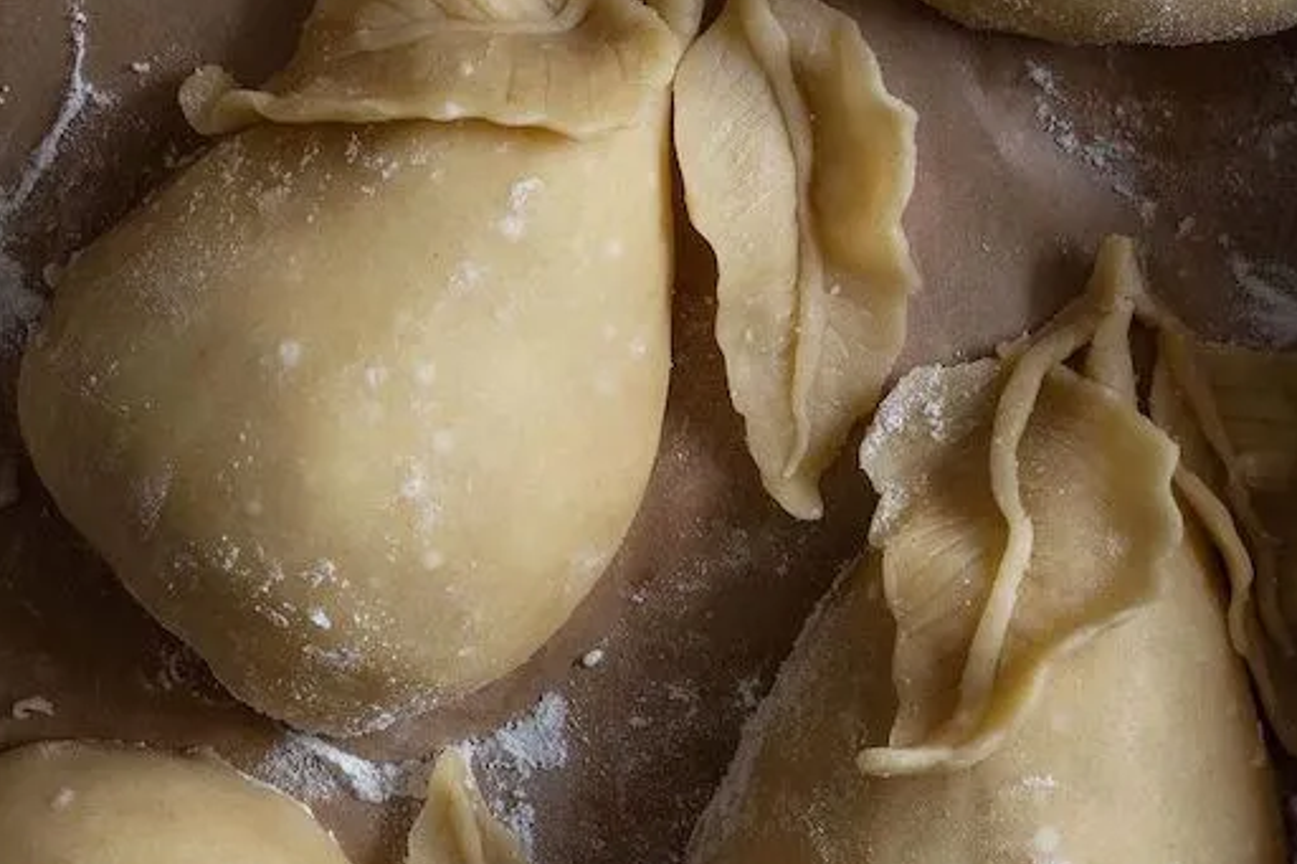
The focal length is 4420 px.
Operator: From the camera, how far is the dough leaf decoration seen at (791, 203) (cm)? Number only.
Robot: 55.6
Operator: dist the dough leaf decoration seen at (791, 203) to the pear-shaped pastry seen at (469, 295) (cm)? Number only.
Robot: 4.5
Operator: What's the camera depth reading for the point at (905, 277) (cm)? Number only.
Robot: 55.5
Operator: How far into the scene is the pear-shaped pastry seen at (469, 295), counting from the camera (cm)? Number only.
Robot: 53.8
